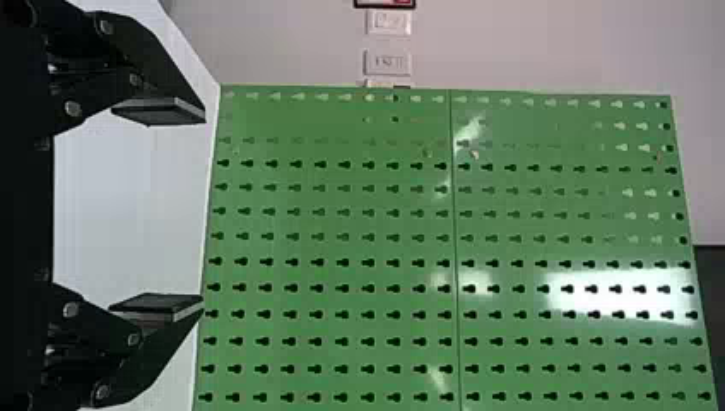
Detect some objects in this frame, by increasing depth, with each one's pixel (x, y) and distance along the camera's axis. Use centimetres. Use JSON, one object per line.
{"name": "green metal pegboard", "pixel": [366, 249], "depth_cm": 73.9}
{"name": "white wall switch", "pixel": [377, 62], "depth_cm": 97.6}
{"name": "white wall switch", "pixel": [383, 23], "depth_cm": 100.0}

